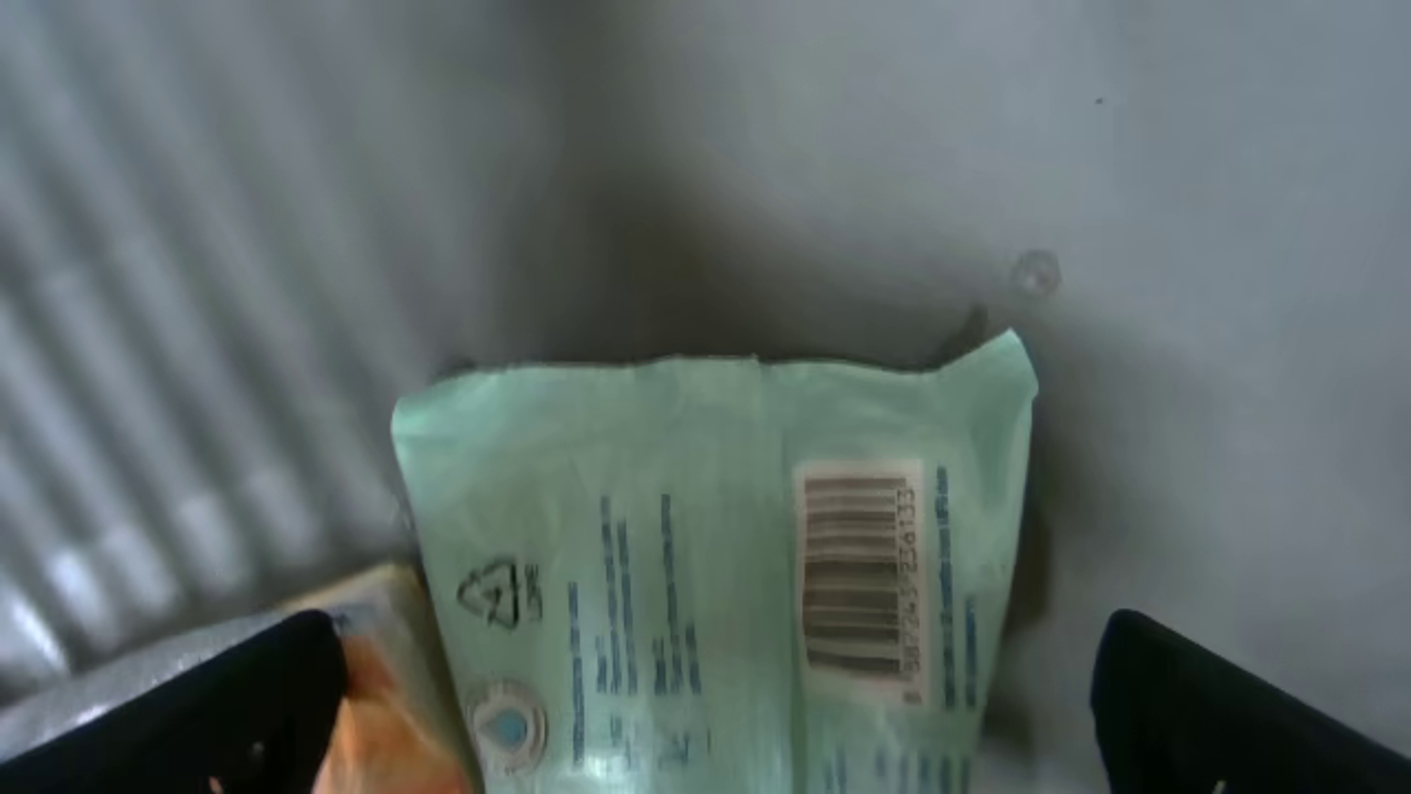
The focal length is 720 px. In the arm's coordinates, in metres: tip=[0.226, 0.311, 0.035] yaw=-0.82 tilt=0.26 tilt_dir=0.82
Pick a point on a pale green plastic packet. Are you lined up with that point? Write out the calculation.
Pale green plastic packet: at (664, 554)
Going straight down, the gripper lands at: (702, 653)
Gap right in the picture ≈ -0.005 m
Gap up in the picture ≈ 0.015 m
Picture right, in the arm's axes = (cos(yaw), sin(yaw)) = (cos(-0.82), sin(-0.82)) = (0.682, -0.731)
Picture up, in the arm's axes = (-sin(yaw), cos(yaw)) = (0.731, 0.682)
Move = gap right × picture right + gap up × picture up = -0.005 × (0.682, -0.731) + 0.015 × (0.731, 0.682) = (0.008, 0.014) m
Goal = tip + move = (0.226, 0.311) + (0.008, 0.014) = (0.234, 0.325) m
Distance to move = √(0.008² + 0.014²) = 0.016 m
Lined up (within 0.02 m)? 0.016 < 0.02, so yes
